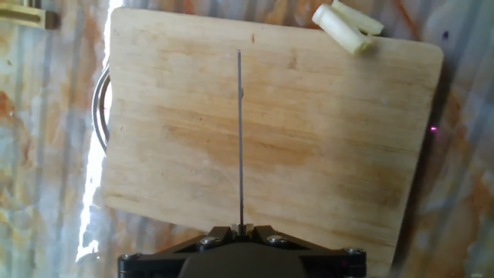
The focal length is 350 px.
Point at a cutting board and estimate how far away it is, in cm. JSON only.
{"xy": [336, 105], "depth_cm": 33.8}
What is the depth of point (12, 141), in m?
0.465
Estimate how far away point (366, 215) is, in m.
0.356
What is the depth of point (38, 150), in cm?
45.7
